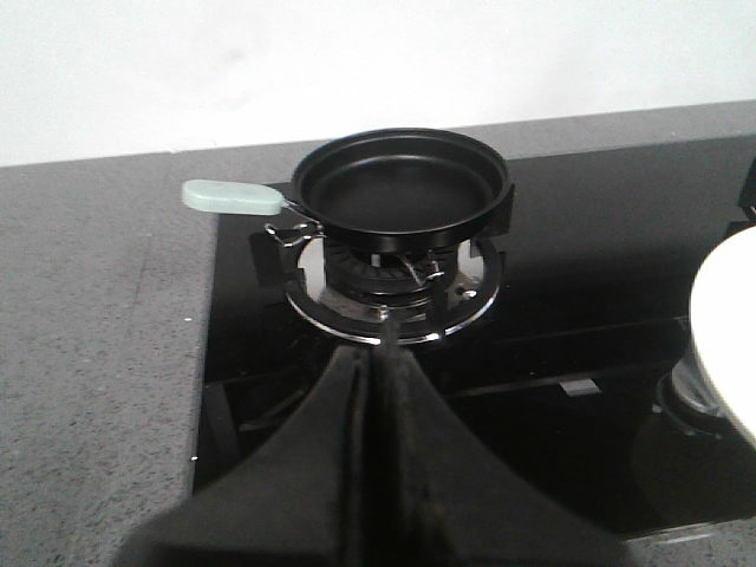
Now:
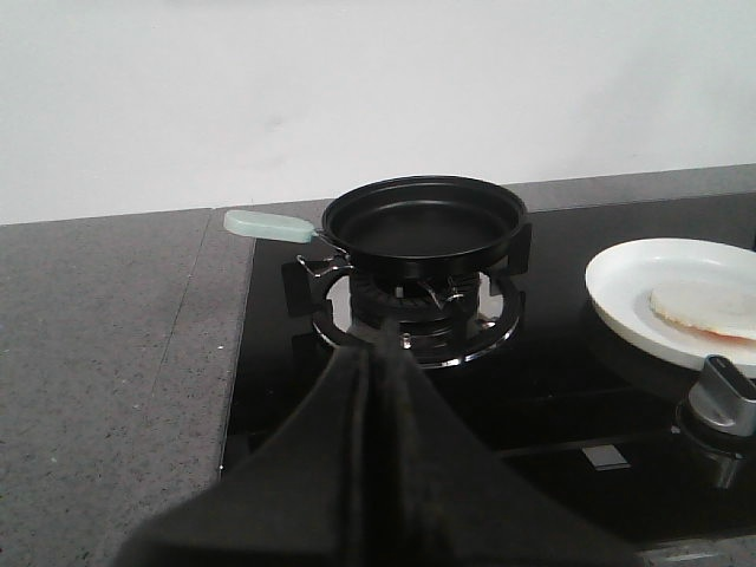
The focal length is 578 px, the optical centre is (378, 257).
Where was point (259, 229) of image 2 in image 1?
[221, 204]
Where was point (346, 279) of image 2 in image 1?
[319, 242]
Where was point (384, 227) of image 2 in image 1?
[359, 186]
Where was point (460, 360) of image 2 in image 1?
[440, 334]
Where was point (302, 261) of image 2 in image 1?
[272, 231]
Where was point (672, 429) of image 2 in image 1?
[653, 406]
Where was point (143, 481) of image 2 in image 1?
[113, 475]
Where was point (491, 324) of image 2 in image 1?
[472, 293]
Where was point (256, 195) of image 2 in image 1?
[219, 138]
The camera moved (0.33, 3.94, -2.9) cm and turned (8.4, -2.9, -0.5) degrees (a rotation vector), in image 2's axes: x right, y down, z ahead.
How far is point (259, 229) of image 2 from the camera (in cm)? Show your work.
Same point in image 1: (221, 204)
Lens distortion: small
Corrected for the turn = (221, 204) rotated by (-8.4, 2.9, 0.5) degrees = (253, 288)
Parallax in y = 288 − 229 = 59 px
Pixels from centre = 288 − 257 = 31 px
Depth = (focal length × move down − pixels from centre × move ahead) ÷ parallax = (578 × 3.94 − 31 × (-2.9)) ÷ 59 = (2277.32 − (-89.9)) ÷ 59 = 2367.22 ÷ 59 = 40.1 cm
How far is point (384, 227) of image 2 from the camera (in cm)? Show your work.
Same point in image 1: (359, 186)
Lens distortion: small
Corrected for the turn = (359, 186) rotated by (-8.4, 2.9, 0.5) degrees = (389, 271)
Parallax in y = 271 − 227 = 44 px
Pixels from centre = 271 − 257 = 14 px
Depth = (focal length × move down − pixels from centre × move ahead) ÷ parallax = (578 × 3.94 − 14 × (-2.9)) ÷ 44 = (2277.32 − (-40.6)) ÷ 44 = 2317.92 ÷ 44 = 52.7 cm
